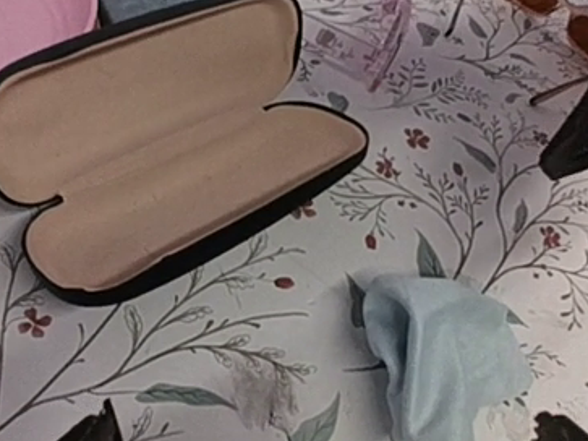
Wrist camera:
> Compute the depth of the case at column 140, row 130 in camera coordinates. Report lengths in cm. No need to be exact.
23cm.
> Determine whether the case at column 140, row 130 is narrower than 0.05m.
No.
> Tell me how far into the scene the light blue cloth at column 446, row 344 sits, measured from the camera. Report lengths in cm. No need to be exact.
20cm.
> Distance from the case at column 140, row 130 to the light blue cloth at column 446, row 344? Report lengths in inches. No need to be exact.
6in.
